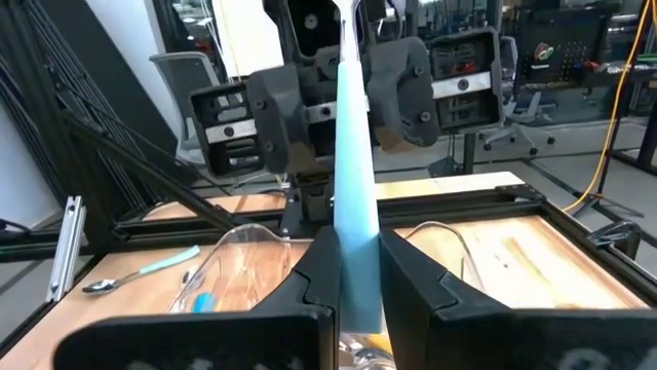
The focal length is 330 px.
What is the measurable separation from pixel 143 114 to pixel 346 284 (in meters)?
3.234

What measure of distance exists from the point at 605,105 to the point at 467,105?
387.5 cm

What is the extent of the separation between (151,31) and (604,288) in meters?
3.586

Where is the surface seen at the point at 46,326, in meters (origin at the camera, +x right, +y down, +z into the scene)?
(-0.362, 0.178, 0.412)

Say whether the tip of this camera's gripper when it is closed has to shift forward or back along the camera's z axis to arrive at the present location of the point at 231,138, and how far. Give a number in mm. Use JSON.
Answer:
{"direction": "forward", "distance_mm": 100}

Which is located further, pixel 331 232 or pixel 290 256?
pixel 290 256

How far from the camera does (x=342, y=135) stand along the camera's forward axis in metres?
0.118

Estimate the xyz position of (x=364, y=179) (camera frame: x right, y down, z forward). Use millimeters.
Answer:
(10, -2, 110)

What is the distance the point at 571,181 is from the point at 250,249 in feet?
9.020

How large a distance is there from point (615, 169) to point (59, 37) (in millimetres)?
4216

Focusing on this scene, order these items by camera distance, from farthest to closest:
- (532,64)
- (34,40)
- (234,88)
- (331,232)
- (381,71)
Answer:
1. (532,64)
2. (34,40)
3. (234,88)
4. (381,71)
5. (331,232)

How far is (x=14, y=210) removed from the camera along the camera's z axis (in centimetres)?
229.5

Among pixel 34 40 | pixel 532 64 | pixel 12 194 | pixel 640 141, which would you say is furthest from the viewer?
pixel 640 141

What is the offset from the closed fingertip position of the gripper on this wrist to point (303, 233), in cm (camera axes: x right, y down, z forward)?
(-6.1, 5.9, 41.6)

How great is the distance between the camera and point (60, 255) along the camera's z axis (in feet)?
1.590

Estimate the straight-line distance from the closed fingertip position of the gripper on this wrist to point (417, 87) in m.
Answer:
0.107

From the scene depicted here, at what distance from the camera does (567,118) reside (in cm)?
313.8

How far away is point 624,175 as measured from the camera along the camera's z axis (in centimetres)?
251.6

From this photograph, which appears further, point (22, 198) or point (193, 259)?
point (22, 198)

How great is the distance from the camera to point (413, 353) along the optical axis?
0.072m

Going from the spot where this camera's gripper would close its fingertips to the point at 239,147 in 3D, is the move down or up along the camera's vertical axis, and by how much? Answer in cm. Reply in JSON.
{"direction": "up", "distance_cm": 4.3}

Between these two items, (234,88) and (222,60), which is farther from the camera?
(222,60)

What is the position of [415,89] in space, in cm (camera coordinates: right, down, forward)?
(4.4, -5.2, 18.1)

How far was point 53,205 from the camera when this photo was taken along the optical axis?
100.62 inches

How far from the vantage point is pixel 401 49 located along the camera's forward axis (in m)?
0.177

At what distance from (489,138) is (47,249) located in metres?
3.248

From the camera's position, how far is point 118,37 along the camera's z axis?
2807 mm
